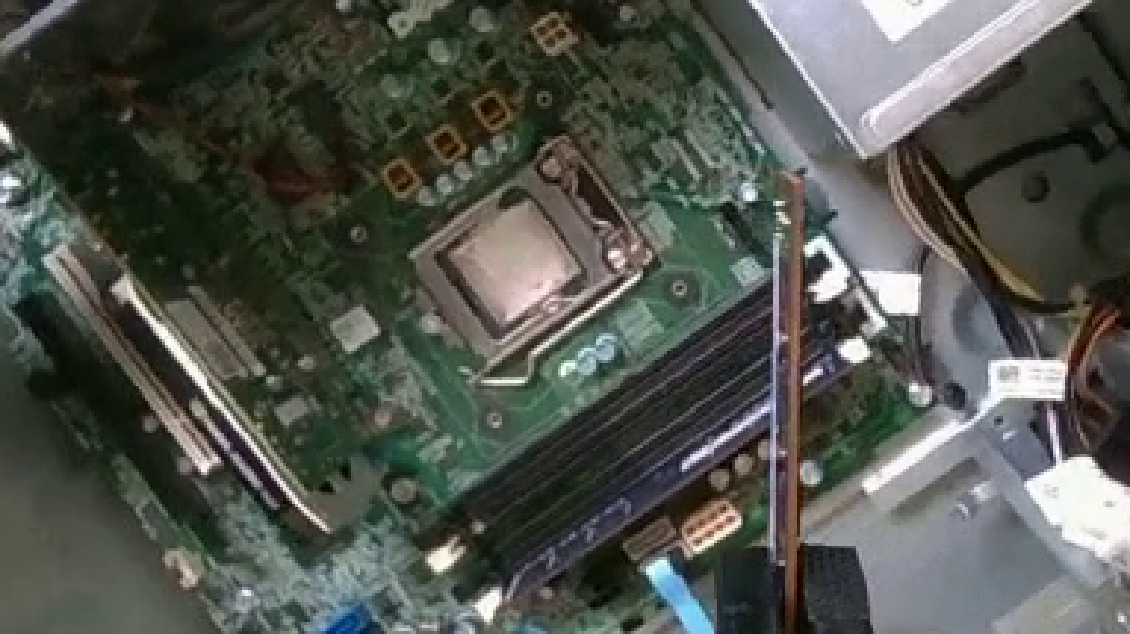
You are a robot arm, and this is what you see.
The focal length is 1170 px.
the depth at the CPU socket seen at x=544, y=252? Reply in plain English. The depth of the CPU socket seen at x=544, y=252 is 37.6 centimetres.
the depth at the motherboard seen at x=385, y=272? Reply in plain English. The depth of the motherboard seen at x=385, y=272 is 38.2 centimetres.
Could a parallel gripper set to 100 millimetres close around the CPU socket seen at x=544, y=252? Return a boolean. true
